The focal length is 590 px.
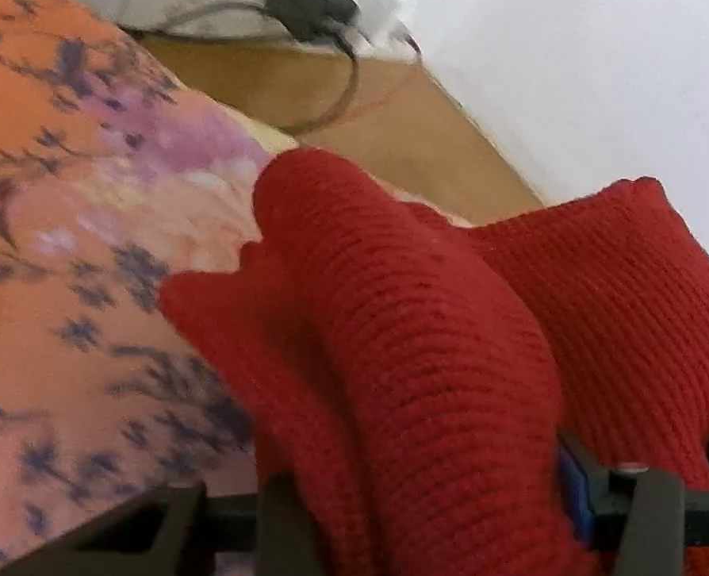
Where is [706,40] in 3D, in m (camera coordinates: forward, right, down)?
(0.481, 0.342, -0.257)

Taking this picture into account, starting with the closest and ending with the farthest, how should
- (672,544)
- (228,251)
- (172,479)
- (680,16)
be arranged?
1. (672,544)
2. (172,479)
3. (228,251)
4. (680,16)

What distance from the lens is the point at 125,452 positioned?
214mm

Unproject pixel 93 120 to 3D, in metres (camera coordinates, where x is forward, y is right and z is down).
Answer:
(0.299, -0.149, -0.091)

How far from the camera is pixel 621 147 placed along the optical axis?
1.865 feet

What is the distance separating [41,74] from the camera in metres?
0.280

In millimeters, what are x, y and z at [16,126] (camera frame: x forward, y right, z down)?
(266, -182, -83)

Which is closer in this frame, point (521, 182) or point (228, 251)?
point (228, 251)

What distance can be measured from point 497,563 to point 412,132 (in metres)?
0.516

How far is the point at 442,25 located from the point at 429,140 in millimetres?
172

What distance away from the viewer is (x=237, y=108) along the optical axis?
1.382 feet

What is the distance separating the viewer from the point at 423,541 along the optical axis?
0.087 meters

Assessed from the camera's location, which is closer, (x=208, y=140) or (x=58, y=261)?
(x=58, y=261)

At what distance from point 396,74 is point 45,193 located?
0.463 m

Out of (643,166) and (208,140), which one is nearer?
(208,140)

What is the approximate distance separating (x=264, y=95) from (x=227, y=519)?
0.408 metres

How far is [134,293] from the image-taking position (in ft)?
0.865

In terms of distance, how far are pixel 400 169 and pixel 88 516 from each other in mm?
385

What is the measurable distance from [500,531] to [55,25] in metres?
0.337

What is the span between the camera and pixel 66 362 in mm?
222

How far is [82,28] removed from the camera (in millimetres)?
292

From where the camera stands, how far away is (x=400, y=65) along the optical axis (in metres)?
0.661

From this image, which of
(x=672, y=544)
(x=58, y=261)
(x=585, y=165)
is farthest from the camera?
(x=585, y=165)
